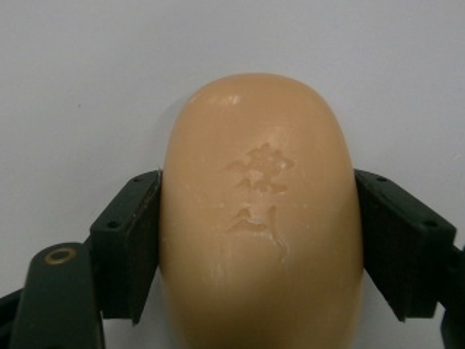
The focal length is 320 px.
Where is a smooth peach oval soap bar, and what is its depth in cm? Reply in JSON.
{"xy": [260, 246], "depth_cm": 7.1}
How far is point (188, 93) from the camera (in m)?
0.125
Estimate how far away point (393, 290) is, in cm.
7.4
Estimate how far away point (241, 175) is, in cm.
7.8
